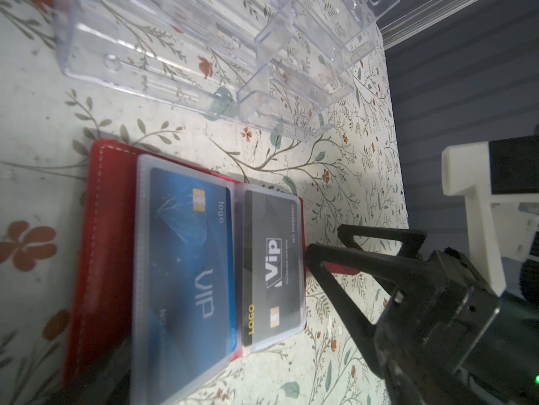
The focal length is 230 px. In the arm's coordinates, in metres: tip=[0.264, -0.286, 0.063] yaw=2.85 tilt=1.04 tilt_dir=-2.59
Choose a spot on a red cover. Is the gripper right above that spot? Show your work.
Red cover: pixel (101, 311)
Going straight down, the gripper lands at: (219, 319)
Error right in the picture ≈ -0.048 m
Error up in the picture ≈ 0.009 m
Picture right, in the arm's axes = (cos(yaw), sin(yaw)) = (cos(2.85), sin(2.85)) = (-0.958, 0.287)
Picture up, in the arm's axes = (-sin(yaw), cos(yaw)) = (-0.287, -0.958)
Move = error right × picture right + error up × picture up = -0.048 × (-0.958, 0.287) + 0.009 × (-0.287, -0.958) = (0.043, -0.022) m
New position = tip + move = (0.264, -0.286) + (0.043, -0.022) = (0.307, -0.308) m
Distance to move = √(0.043² + (-0.022)²) = 0.048 m
Lined up (within 0.02 m)? 0.048 ≥ 0.02, so no
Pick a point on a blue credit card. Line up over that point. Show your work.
Blue credit card: pixel (191, 289)
Going straight down, the gripper lands at: (219, 319)
Error right in the picture ≈ -0.016 m
Error up in the picture ≈ 0.015 m
Picture right, in the arm's axes = (cos(yaw), sin(yaw)) = (cos(2.85), sin(2.85)) = (-0.958, 0.287)
Picture up, in the arm's axes = (-sin(yaw), cos(yaw)) = (-0.287, -0.958)
Move = error right × picture right + error up × picture up = -0.016 × (-0.958, 0.287) + 0.015 × (-0.287, -0.958) = (0.011, -0.019) m
New position = tip + move = (0.264, -0.286) + (0.011, -0.019) = (0.275, -0.305) m
Distance to move = √(0.011² + (-0.019)²) = 0.022 m
Lined up to begin with (within 0.02 m)? 0.022 ≥ 0.02, so no
